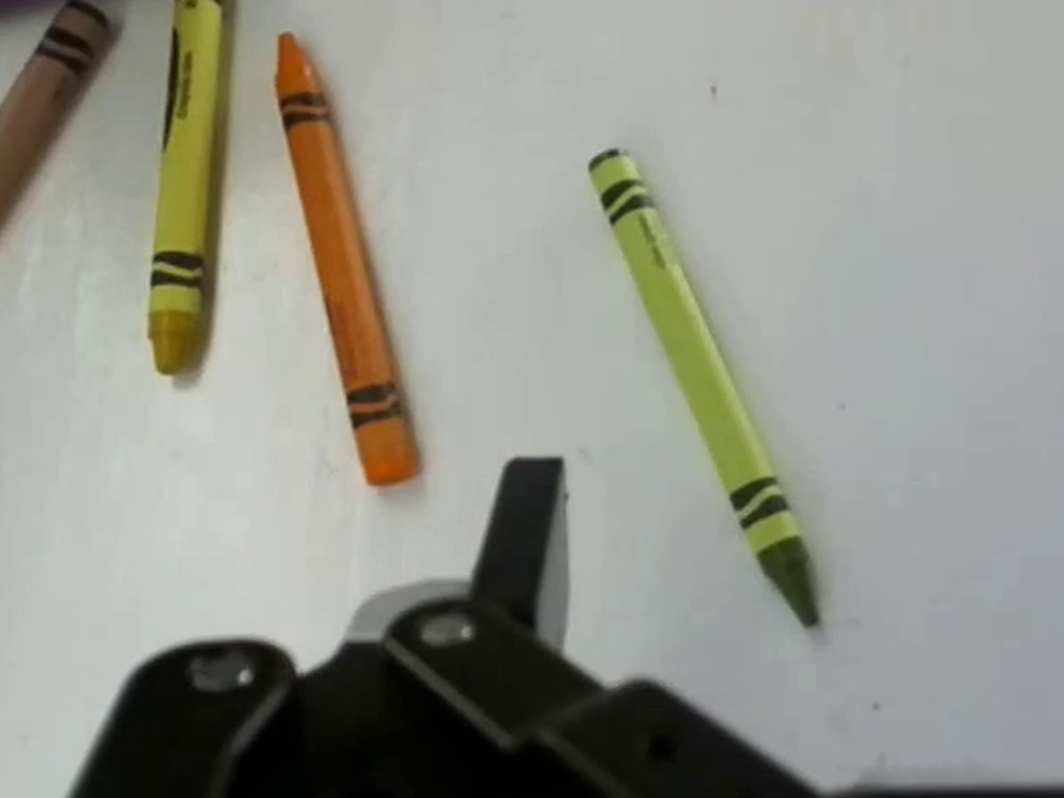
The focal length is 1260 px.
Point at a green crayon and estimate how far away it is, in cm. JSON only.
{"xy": [701, 374], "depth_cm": 21.9}
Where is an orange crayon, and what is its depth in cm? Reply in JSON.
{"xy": [345, 263], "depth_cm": 22.2}
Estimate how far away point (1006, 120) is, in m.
0.24
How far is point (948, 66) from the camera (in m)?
0.25
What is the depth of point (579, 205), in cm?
23.5
